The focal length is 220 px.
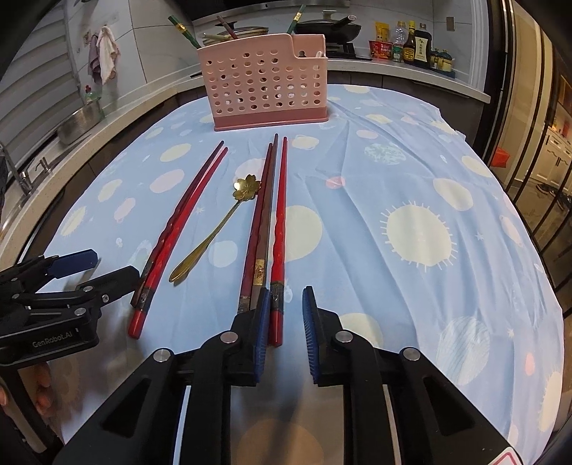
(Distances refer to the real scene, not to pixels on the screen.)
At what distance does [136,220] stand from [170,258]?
0.082 metres

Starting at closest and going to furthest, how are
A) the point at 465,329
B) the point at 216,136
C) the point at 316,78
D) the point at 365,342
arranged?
1. the point at 365,342
2. the point at 465,329
3. the point at 316,78
4. the point at 216,136

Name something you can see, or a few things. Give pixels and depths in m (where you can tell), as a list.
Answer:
- blue planet-print cloth [410, 200]: 0.177 m
- pink perforated utensil holder [266, 78]: 0.248 m
- gold flower-bowl spoon [218, 229]: 0.174 m
- metal bowl [78, 121]

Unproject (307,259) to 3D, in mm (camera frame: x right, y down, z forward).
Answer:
(14, 13, 148)

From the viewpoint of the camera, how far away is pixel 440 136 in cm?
26.9

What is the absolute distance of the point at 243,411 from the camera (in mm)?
90

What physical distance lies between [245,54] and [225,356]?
0.333 m

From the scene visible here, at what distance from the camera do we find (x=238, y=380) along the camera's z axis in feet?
0.201

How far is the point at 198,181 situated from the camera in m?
0.220

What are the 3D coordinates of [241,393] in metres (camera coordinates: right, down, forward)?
(-0.024, 0.081, 0.097)

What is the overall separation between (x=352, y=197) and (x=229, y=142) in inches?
7.53

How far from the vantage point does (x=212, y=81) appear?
0.818 feet

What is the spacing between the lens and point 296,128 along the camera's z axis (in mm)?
289

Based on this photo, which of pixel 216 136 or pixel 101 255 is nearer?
pixel 101 255

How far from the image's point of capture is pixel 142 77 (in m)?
0.584

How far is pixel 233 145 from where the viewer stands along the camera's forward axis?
0.267 meters

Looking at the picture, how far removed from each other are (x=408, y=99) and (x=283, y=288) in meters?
0.533

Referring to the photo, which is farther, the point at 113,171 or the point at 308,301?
the point at 113,171
